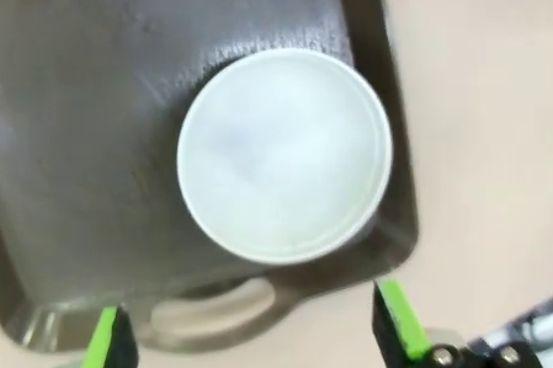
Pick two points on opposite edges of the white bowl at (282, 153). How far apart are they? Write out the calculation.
Real size: about 11.3 cm
Edge pixels: (249, 260), (319, 51)
Size in the image = sqrt((319 - 249)^2 + (260 - 51)^2) = 220 px
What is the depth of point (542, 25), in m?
0.288
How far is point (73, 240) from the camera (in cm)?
27.0
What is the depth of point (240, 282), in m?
0.288
